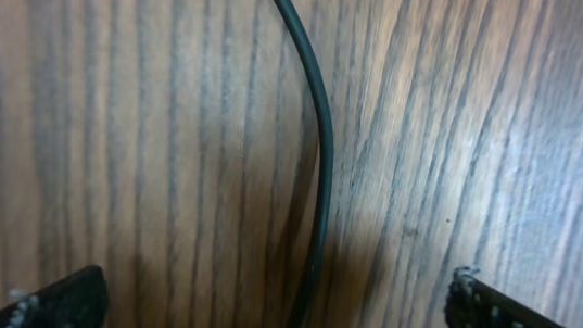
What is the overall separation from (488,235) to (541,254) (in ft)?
0.06

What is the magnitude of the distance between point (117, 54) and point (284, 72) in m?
0.05

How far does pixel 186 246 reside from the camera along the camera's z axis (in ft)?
0.37

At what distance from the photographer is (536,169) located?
11.6 centimetres

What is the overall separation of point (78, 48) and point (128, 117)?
1.04 inches

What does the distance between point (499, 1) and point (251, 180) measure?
9.6 centimetres

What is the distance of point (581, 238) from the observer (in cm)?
11.9

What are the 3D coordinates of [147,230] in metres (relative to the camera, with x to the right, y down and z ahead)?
(-0.047, 0.022, 0.113)

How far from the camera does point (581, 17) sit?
113mm

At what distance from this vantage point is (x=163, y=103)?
0.360 ft

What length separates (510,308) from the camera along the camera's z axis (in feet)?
0.24

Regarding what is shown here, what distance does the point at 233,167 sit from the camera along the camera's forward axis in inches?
4.42

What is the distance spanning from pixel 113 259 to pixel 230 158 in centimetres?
5.1

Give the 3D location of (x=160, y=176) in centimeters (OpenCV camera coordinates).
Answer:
(-4.2, 0.4, 11.2)

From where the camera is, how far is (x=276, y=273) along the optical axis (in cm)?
11.5

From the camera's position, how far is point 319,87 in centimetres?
11.0

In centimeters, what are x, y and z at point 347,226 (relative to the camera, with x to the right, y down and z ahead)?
(1.8, 2.0, 11.5)
